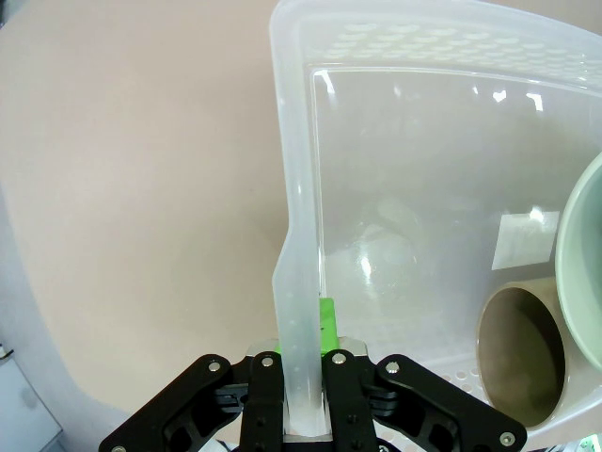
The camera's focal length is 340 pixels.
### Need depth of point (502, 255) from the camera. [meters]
0.224 meters.

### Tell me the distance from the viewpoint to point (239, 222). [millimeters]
267 millimeters.

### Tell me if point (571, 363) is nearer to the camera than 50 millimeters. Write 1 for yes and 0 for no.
0

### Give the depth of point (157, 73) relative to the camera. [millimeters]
243 millimeters.

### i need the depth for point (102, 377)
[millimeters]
409 millimeters.

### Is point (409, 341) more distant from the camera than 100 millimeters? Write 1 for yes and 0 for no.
1

